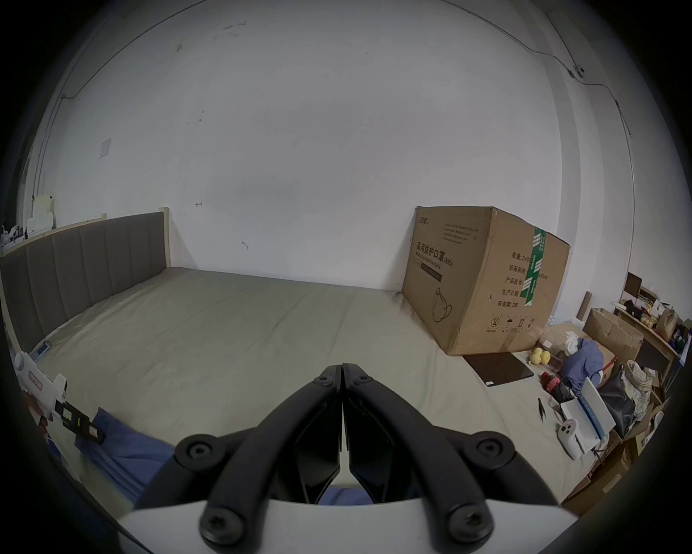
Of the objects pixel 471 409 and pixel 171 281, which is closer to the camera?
pixel 471 409

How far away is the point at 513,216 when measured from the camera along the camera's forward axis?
1.551 feet

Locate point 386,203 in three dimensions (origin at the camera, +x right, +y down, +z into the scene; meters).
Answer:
(0.212, -0.391, 1.031)

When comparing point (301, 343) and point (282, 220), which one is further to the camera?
point (282, 220)

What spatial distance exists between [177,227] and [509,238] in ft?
5.46

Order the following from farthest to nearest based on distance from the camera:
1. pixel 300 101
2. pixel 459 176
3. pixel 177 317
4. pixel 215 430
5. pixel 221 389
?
pixel 459 176, pixel 300 101, pixel 177 317, pixel 221 389, pixel 215 430

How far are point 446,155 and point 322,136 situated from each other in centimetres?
68.9

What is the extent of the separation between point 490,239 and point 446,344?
382 mm

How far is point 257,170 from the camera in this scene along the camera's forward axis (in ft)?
3.08

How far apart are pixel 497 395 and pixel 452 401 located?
166mm

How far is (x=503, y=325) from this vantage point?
587mm

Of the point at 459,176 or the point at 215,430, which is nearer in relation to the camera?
the point at 215,430

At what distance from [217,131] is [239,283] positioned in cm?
91.3

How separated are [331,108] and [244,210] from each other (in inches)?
28.85

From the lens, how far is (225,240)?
104.5 centimetres

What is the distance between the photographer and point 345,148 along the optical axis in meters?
0.93

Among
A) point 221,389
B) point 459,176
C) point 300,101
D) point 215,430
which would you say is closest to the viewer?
point 215,430

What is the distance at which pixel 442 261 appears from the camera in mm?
751

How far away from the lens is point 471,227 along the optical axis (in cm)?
57.6

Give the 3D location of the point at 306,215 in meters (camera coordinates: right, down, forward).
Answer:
(-0.209, -0.329, 1.033)

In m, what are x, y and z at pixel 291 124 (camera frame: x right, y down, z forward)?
(-0.294, -0.818, 0.870)

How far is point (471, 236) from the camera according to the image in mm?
574

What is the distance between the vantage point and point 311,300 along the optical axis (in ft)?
2.94
